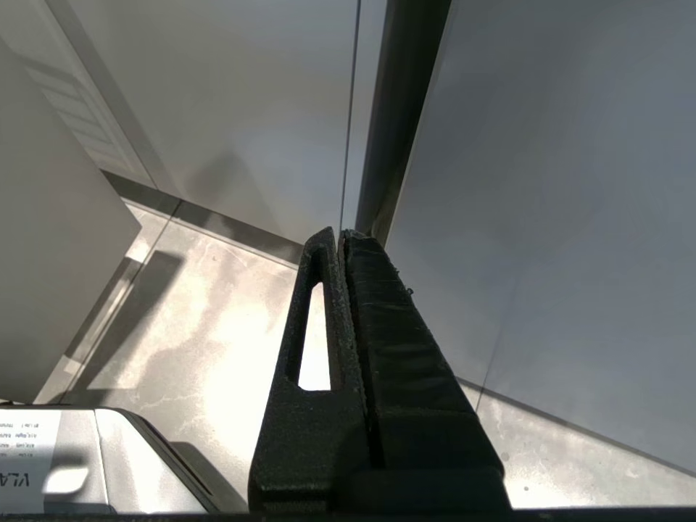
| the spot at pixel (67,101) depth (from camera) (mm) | 584 |
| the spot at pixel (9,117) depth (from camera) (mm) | 424 |
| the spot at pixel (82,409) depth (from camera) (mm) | 466 |
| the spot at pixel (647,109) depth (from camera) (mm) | 219 |
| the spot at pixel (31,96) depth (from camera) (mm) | 440 |
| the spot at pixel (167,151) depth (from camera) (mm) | 605 |
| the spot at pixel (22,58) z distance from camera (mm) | 532 |
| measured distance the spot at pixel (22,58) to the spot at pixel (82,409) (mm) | 428 |
